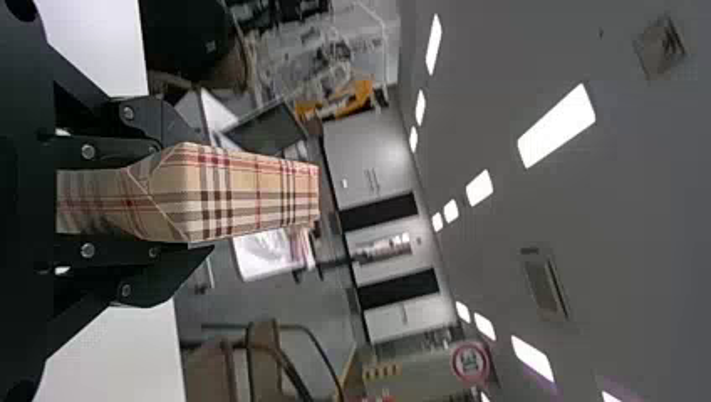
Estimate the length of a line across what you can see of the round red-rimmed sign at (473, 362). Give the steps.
True span ≈ 44.0 cm
Endpoints: (451, 362), (488, 362)
Span in the image = 488 - 451 = 37 px
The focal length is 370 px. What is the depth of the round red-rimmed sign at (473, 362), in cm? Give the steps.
Distance = focal length × true span / span in the image = 370 × 44.0 / 37 = 440.0 cm
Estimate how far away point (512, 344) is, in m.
5.548
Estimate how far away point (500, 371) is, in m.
6.660
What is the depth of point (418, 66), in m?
7.020
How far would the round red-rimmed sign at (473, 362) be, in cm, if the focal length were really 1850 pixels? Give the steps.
Distance = focal length × true span / span in the image = 1850 × 44.0 / 37 = 2200.0 cm
